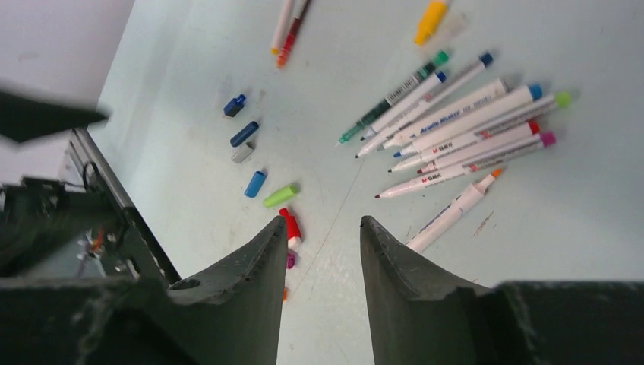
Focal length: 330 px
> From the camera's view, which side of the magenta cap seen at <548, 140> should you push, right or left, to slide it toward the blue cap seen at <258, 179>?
Right.
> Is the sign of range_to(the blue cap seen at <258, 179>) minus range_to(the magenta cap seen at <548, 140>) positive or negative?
Positive.
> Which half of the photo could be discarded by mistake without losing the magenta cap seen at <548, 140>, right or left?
Left.
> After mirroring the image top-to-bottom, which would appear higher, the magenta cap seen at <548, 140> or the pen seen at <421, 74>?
The magenta cap.
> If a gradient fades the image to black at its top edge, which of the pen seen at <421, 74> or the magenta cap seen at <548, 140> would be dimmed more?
The pen.
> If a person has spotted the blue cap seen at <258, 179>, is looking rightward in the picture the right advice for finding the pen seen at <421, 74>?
Yes.
